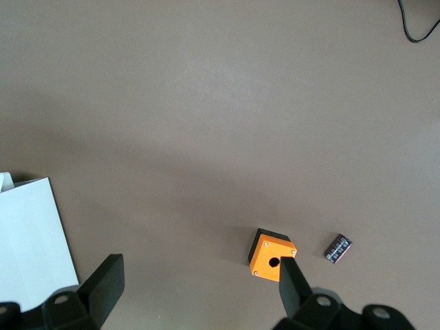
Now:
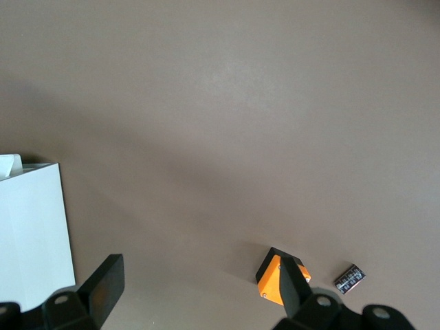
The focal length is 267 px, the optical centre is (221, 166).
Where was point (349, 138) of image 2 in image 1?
[314, 114]
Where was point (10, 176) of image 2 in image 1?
[2, 191]
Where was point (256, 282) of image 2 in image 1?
[248, 263]
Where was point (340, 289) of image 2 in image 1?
[330, 259]
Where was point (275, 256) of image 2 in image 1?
[261, 235]
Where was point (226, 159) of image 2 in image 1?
[202, 151]
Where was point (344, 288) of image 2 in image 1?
[333, 257]
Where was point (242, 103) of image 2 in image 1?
[208, 96]
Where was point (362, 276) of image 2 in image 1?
[349, 243]
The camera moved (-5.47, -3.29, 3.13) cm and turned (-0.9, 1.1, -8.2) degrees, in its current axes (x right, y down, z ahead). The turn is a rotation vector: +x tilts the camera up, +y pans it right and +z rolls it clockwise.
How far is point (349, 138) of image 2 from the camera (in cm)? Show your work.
In image 1: (314, 114)
Lens distortion: small
Corrected for the turn = (314, 114) rotated by (0.9, -1.1, 8.2) degrees = (315, 123)
Parallax in x = 315 − 349 = -34 px
Pixels from centre = 315 − 221 = 94 px
Depth = (focal length × move right − pixels from centre × move ahead) / parallax = (267 × (-5.47) − 94 × 3.13) / (-34) = (-1460.49 − 294.22) / (-34) = -1754.71 / (-34) = 51.6 cm
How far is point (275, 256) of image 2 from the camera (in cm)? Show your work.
In image 1: (261, 235)
Lens distortion: small
Corrected for the turn = (261, 235) rotated by (0.9, -1.1, 8.2) degrees = (246, 235)
Parallax in x = 246 − 275 = -29 px
Pixels from centre = 246 − 221 = 25 px
Depth = (focal length × move right − pixels from centre × move ahead) / parallax = (267 × (-5.47) − 25 × 3.13) / (-29) = (-1460.49 − 78.25) / (-29) = -1538.74 / (-29) = 53.1 cm
